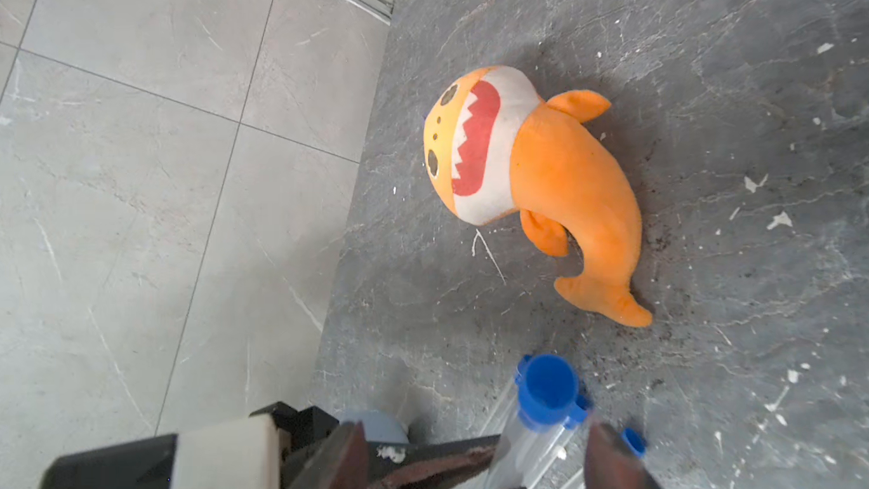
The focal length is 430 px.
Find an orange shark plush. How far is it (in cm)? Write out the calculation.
Location: (511, 153)
Edges: (445, 91), (640, 241)
Apparent size = √((640 − 445)² + (241 − 91)²) = 246 px
Actual size ≈ 18.2 cm
Distance = focal length × actual size / apparent size = 430 × 18.2 / 246 = 31.8 cm
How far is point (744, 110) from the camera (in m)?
0.25
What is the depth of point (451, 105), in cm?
33.7
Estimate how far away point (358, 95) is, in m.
0.78
